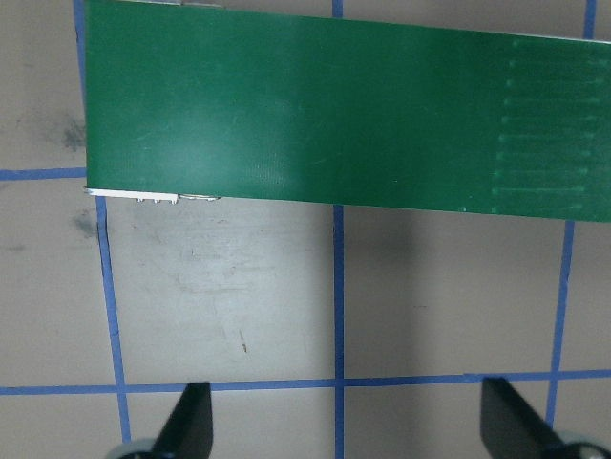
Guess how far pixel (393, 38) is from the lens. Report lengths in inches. Approximately 14.2 in.
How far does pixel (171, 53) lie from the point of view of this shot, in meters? Approximately 0.358 m.
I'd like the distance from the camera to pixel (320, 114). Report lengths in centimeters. Approximately 37.0 cm.
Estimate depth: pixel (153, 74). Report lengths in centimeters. Approximately 36.0 cm.
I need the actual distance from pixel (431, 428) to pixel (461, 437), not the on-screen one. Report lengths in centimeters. Approximately 3.7 cm.
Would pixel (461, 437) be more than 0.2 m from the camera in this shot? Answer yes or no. Yes.
